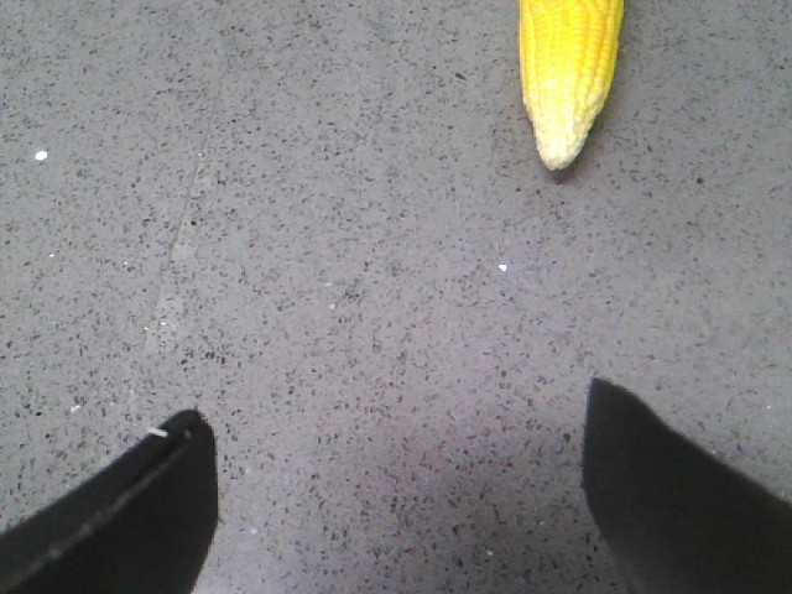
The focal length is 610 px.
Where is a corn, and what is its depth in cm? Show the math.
Position in the image: (567, 36)
Edges: (522, 84), (610, 84)
Apparent size = 610 - 522 = 88 px
Actual size ~ 3.9 cm
Distance from the camera = focal length * actual size / apparent size = 610 * 3.9 / 88 = 27.0 cm
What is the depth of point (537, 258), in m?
0.27
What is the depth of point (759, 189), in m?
0.28
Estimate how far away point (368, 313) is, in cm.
26.3
